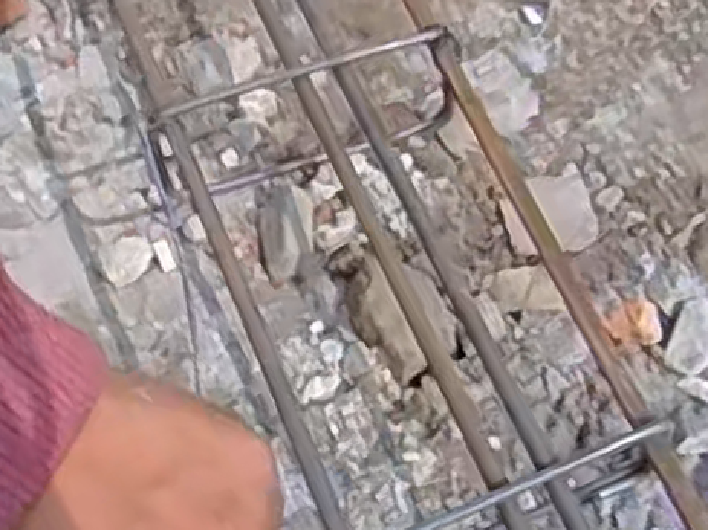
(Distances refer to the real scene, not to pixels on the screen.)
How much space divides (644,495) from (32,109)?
453 mm

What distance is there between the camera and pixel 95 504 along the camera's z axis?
23.3cm

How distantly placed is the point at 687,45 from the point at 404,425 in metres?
0.32

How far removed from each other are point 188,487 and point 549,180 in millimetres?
463

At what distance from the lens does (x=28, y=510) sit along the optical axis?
23.2cm

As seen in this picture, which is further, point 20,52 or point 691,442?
point 20,52

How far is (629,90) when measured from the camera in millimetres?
693

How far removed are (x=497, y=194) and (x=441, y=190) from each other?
35mm

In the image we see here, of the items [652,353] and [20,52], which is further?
[20,52]

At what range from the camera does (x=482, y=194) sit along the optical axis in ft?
2.15

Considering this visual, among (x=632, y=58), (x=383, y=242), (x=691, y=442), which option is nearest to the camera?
(x=691, y=442)

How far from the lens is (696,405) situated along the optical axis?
59.2 centimetres

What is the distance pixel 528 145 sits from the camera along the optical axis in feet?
2.22

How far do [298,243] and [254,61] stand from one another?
5.78 inches

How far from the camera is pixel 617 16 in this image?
28.28 inches

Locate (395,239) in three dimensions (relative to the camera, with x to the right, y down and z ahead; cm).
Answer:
(2.5, -1.6, 64.1)

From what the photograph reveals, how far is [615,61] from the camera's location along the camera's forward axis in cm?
70.4

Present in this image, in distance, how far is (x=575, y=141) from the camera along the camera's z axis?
681 millimetres

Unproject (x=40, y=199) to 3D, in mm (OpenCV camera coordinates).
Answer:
(-201, -43, 649)

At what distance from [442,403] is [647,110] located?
24.4 centimetres

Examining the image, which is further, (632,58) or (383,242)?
(632,58)

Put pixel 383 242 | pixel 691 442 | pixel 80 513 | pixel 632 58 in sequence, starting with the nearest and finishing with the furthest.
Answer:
1. pixel 80 513
2. pixel 691 442
3. pixel 383 242
4. pixel 632 58

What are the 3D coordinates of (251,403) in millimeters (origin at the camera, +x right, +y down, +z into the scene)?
(-58, 79, 578)
